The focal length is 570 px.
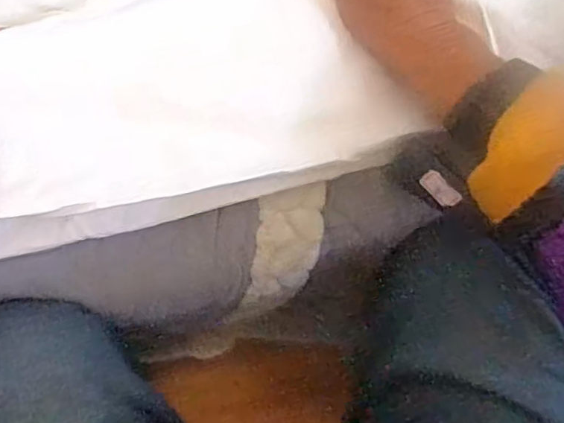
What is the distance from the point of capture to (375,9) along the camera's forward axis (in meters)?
0.35

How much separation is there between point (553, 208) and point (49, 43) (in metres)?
0.29

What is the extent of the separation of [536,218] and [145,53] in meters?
0.24

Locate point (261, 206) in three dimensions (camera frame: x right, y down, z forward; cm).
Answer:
(-1.5, -0.5, 36.4)

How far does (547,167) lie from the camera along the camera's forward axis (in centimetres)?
29.3

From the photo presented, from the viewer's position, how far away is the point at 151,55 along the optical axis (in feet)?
1.13

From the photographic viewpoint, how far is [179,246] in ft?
1.21

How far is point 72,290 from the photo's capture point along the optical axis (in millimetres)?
354

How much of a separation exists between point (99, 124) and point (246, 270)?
13.2cm

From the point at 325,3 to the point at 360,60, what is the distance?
0.150 feet

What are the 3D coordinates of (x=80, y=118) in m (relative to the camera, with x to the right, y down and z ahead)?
(-0.124, -0.058, 0.334)

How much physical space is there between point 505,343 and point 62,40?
12.69 inches

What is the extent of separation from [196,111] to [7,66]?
11.8cm

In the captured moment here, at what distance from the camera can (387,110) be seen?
35.7 centimetres

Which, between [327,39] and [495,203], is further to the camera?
[327,39]

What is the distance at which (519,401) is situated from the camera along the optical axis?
0.37 meters

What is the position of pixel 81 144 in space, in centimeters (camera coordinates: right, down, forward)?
(-12.3, -4.1, 33.3)

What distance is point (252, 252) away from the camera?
372 millimetres

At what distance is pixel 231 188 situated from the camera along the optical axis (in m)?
0.35
